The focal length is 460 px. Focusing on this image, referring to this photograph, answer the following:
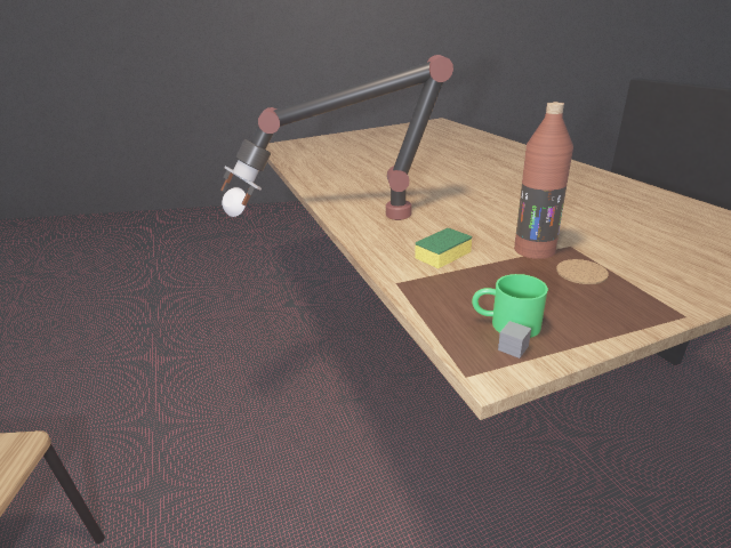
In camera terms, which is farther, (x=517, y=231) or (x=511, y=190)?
(x=511, y=190)

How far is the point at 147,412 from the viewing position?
74.42 inches

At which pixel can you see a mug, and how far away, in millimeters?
[513,306], 733 millimeters

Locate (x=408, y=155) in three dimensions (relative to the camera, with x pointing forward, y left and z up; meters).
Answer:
(1.141, -0.107, 0.294)

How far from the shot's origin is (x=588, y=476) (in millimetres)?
1529

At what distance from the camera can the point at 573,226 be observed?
112.1 centimetres

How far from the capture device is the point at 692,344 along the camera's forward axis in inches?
81.69

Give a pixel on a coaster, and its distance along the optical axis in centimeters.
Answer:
(581, 272), 92.4 centimeters

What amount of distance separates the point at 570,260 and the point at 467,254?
213mm

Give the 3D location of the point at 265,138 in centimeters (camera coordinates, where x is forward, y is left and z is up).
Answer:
(114.6, 25.0, 33.8)

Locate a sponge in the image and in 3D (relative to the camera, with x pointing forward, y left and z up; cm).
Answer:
(442,247), at (97.6, -16.4, 5.7)

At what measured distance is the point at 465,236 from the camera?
3.323ft

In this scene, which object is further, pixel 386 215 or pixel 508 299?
pixel 386 215

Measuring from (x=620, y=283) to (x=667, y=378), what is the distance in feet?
4.362

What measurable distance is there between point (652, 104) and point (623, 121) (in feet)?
0.469

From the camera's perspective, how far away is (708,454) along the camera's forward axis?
1.576m

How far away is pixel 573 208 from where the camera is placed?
1219 millimetres

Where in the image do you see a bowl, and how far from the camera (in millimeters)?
[233,201], 1172 millimeters

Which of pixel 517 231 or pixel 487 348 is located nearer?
pixel 487 348

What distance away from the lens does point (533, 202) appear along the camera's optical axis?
93.7 centimetres

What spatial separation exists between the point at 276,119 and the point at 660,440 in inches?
66.20
